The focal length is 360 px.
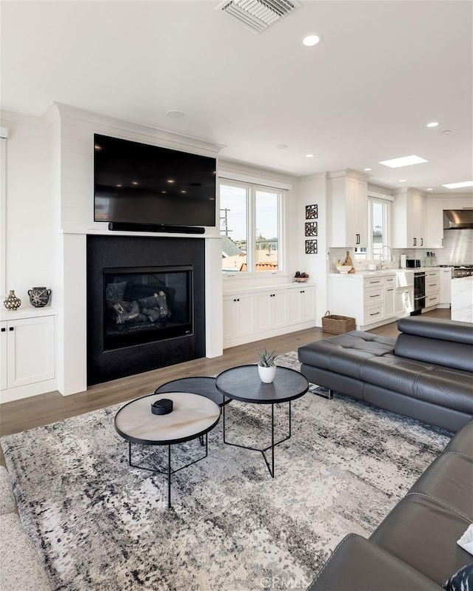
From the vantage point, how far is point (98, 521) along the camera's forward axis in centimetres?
178

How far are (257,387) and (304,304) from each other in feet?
13.8

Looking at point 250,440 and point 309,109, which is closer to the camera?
point 250,440

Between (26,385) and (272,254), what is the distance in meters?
4.27

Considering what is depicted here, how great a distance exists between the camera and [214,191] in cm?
450

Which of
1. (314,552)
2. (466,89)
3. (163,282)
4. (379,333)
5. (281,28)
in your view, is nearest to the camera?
(314,552)

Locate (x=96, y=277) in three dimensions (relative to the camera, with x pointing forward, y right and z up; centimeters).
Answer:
(369, -143, 19)

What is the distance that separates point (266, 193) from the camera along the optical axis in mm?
6198

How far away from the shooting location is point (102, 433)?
2676mm

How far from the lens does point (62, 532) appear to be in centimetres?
171

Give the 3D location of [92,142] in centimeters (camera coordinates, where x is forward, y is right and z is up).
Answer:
(353, -140, 150)

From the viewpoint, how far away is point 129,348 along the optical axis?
13.1ft

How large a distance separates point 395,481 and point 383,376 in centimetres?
85

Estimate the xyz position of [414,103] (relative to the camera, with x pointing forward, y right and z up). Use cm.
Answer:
(340, 167, 181)

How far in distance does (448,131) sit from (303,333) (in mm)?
3389

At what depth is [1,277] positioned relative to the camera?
3484 millimetres

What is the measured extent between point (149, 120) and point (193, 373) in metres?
2.72

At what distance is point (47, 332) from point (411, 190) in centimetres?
768

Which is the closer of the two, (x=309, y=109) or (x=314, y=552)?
(x=314, y=552)

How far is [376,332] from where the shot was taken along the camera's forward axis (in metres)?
6.06

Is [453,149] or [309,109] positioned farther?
[453,149]

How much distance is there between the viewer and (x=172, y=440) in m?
1.78

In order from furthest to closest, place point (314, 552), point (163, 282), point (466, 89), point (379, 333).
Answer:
point (379, 333) → point (163, 282) → point (466, 89) → point (314, 552)
